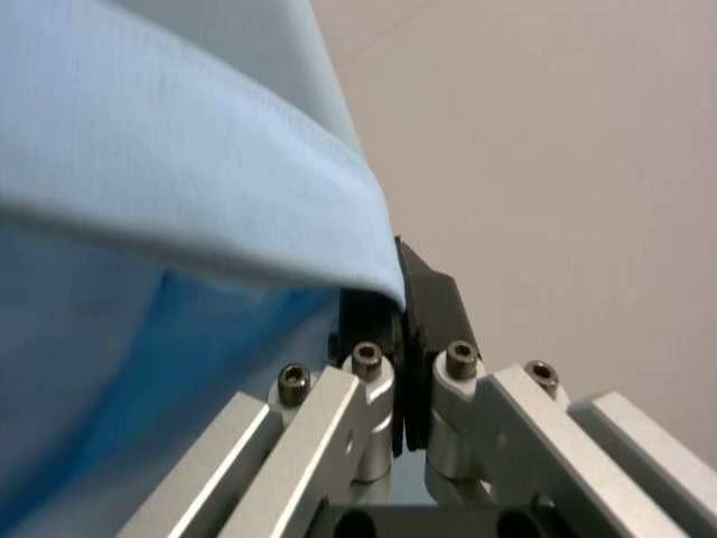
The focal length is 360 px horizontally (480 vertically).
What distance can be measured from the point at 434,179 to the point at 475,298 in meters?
0.146

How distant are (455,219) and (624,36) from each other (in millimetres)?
304

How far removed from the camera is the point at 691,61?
496mm

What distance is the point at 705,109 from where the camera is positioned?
0.491 meters

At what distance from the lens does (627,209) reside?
0.503m

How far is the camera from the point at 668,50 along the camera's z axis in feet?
1.644

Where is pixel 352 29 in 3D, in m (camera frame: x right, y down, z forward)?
(-0.004, -0.289, 0.580)

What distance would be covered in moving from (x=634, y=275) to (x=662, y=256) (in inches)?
1.59

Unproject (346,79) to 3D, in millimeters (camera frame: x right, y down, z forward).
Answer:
(-13, -229, 578)

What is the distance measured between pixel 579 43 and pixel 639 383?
0.370 m

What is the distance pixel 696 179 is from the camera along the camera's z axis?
49.0 cm

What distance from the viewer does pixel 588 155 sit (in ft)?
1.686

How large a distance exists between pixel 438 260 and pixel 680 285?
32.4 centimetres

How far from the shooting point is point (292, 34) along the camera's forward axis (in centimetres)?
50.9

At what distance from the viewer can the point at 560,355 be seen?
50.9 centimetres

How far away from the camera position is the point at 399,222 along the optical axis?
1.824 ft

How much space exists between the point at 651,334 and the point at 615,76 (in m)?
0.275

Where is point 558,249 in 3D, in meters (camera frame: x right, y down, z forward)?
(0.291, -0.023, 0.516)
